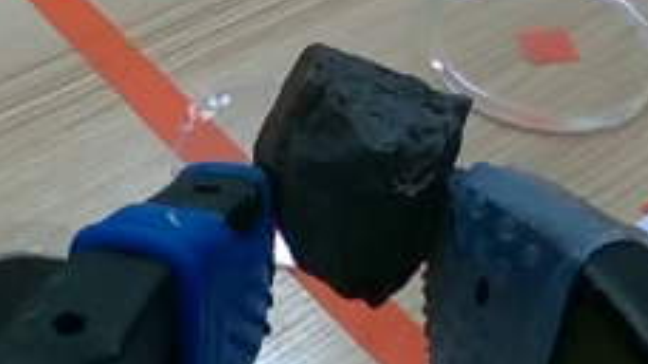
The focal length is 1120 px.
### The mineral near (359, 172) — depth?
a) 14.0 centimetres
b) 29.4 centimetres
a

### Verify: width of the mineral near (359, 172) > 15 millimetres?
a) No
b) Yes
b

